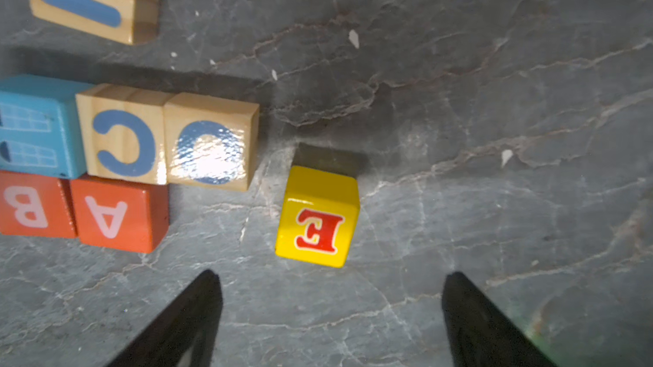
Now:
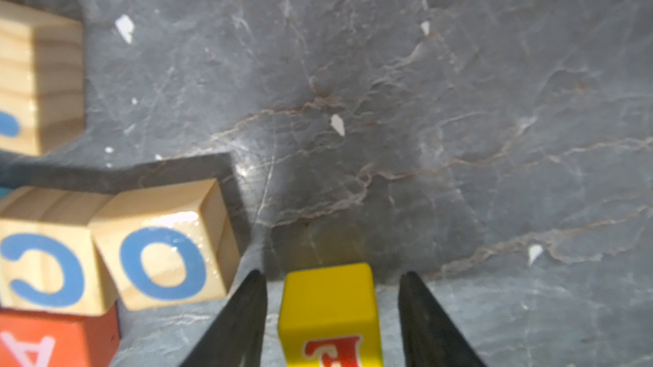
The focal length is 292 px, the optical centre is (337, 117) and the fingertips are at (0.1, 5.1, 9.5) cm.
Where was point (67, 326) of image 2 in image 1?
[138, 193]
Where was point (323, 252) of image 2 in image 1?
[337, 150]
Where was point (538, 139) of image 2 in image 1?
[510, 56]
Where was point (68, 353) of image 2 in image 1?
[136, 218]
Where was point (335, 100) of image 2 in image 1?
[353, 18]
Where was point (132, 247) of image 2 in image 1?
[190, 132]
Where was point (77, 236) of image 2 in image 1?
[154, 114]
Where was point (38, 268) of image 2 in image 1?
[121, 141]
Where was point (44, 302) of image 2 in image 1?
[122, 171]
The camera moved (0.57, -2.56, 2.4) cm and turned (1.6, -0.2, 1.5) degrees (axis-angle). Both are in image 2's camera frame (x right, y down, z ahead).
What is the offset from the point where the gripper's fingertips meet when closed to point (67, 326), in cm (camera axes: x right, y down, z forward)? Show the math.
Same point in image 1: (138, 193)
Lens distortion: small
With the camera's turn undone = (138, 193) rotated by (-1.6, 0.2, -1.5) degrees = (140, 207)
Disparity in y = 207 - 326 = -119 px
Pixels from centre = 207 - 117 = 90 px
Depth = (focal length * move down - pixels from centre * move ahead) / disparity = (292 * (-2.56) - 90 * 2.4) / (-119) = (-747.52 - 216) / (-119) = -963.52 / (-119) = 8.1 cm
Right of the camera ~ -7.5 cm
Down from the camera ~ 5.4 cm
Offset = (right, down, depth) - fingertips = (-7.5, 5.4, 8.1) - (0.1, 5.1, 9.5) = (-7.6, 0.3, -1.4) cm
Between the fingers? no
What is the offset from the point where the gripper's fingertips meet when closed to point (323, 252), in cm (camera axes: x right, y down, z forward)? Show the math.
Same point in image 1: (337, 150)
Lens distortion: small
With the camera's turn undone = (337, 150) rotated by (-1.6, 0.2, -1.5) degrees = (339, 158)
Disparity in y = 158 - 252 = -94 px
Pixels from centre = 158 - 117 = 41 px
Depth = (focal length * move down - pixels from centre * move ahead) / disparity = (292 * (-2.56) - 41 * 2.4) / (-94) = (-747.52 - 98.4) / (-94) = -845.92 / (-94) = 9.0 cm
Right of the camera ~ -0.4 cm
Down from the camera ~ 3.9 cm
Offset = (right, down, depth) - fingertips = (-0.4, 3.9, 9.0) - (0.1, 5.1, 9.5) = (-0.5, -1.2, -0.5) cm
Between the fingers? maybe
